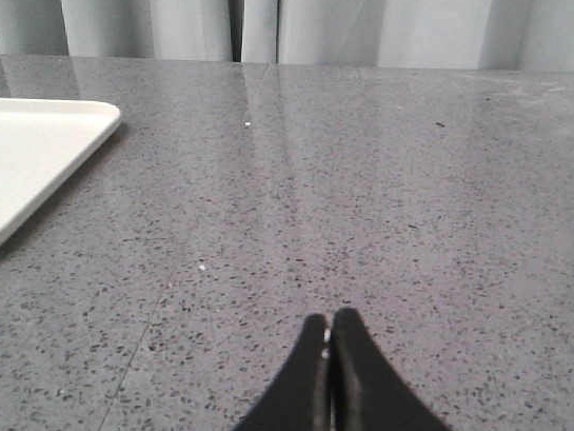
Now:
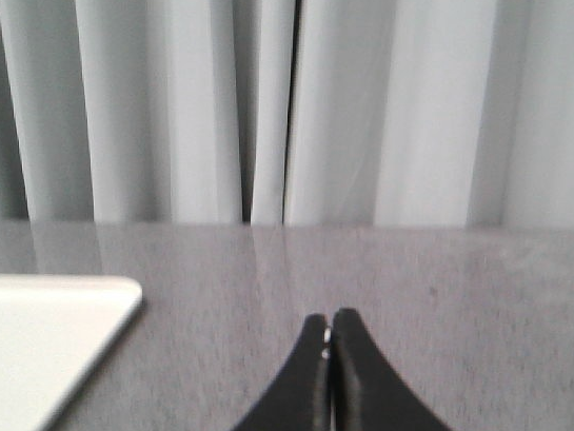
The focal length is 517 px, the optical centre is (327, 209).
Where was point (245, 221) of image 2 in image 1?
[235, 61]
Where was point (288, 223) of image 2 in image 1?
[282, 63]
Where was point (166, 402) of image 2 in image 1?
[149, 211]
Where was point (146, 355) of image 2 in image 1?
[127, 171]
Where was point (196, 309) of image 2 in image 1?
[181, 134]
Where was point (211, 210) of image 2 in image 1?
[197, 50]
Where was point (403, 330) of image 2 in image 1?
[407, 156]
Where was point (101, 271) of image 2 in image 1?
[78, 98]
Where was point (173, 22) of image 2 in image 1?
out of view
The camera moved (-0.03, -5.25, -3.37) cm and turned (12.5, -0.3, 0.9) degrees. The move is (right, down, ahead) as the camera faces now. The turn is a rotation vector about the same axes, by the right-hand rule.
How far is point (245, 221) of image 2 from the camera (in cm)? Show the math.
In image 1: (235, 61)
Lens distortion: small
With the camera's turn undone = (235, 61) rotated by (-12.5, 0.3, -0.9) degrees = (240, 179)
Parallax in y = 179 - 221 = -42 px
Pixels from centre = 179 - 209 = -30 px
Depth = (focal length * move down - pixels from centre * move ahead) / parallax = (517 * (-5.25) - (-30) * (-3.37)) / (-42) = (-2714.25 - 101.1) / (-42) = -2815.35 / (-42) = 67.0 cm
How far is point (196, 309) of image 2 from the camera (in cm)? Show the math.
In image 1: (181, 134)
Lens distortion: small
With the camera's turn undone = (181, 134) rotated by (-12.5, 0.3, -0.9) degrees = (185, 250)
Parallax in y = 250 - 309 = -59 px
Pixels from centre = 250 - 209 = 41 px
Depth = (focal length * move down - pixels from centre * move ahead) / parallax = (517 * (-5.25) - 41 * (-3.37)) / (-59) = (-2714.25 - (-138.17)) / (-59) = -2576.08 / (-59) = 43.7 cm
